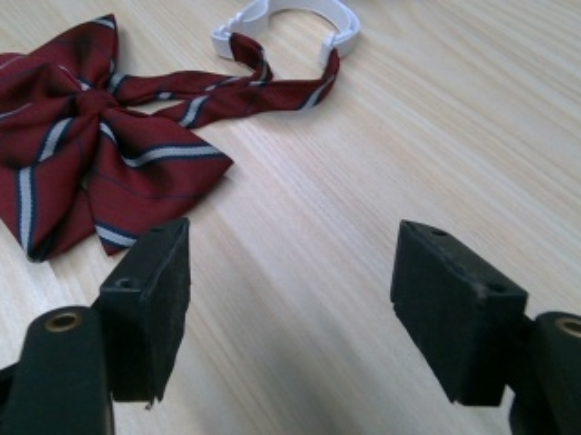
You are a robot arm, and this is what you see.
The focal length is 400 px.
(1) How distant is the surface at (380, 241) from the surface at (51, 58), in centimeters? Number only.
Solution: 17.9
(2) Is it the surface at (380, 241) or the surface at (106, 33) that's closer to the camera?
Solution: surface at (380, 241)
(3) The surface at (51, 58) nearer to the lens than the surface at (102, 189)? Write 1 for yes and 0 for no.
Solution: 0
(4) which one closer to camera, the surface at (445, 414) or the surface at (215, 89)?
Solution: surface at (445, 414)
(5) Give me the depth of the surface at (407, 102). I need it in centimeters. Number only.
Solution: 18.8
